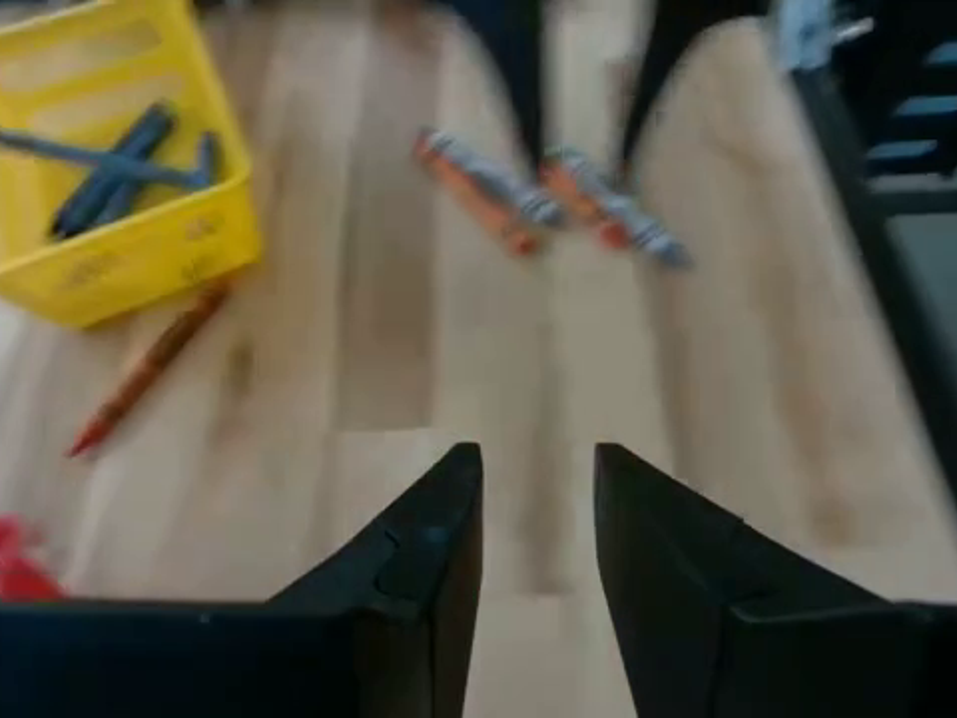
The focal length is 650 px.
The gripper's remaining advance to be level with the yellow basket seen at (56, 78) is 24.9cm.
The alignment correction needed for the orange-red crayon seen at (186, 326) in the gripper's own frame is 13.8cm to the left and 2.3cm down.
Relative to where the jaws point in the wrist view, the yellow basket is 8.0cm up.
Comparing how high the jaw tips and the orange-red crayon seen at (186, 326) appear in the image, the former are lower.
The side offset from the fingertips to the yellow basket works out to 22.3cm to the left.
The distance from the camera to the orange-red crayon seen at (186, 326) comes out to 27.4cm.
